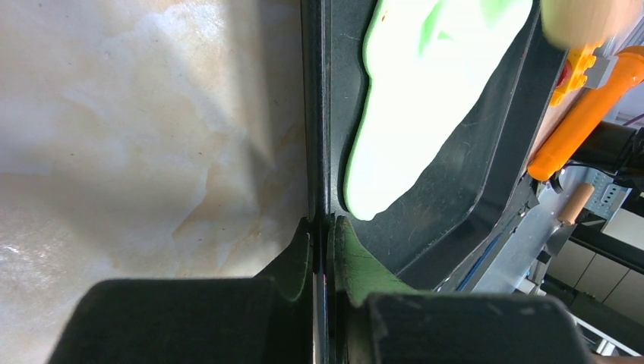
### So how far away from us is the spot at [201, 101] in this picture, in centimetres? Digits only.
10.0

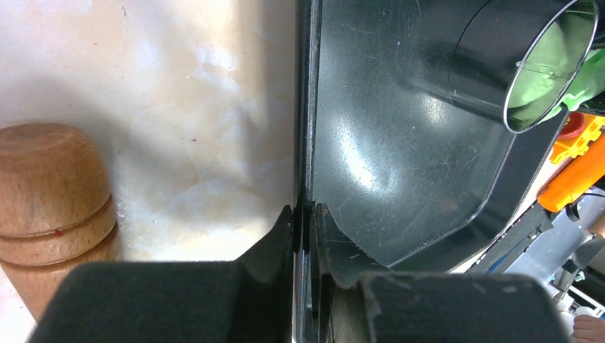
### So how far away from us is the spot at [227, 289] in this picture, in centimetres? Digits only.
3.3

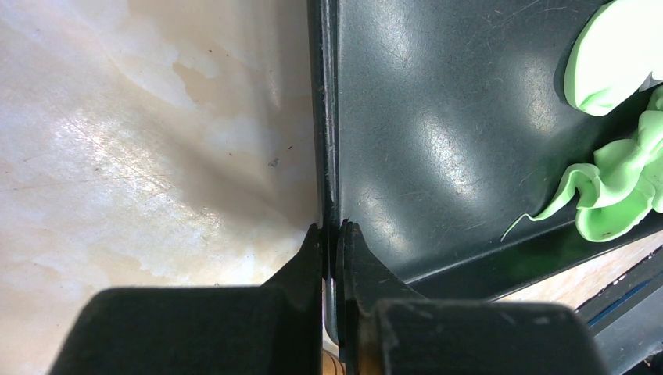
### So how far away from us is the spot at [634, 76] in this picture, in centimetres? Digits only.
17.3

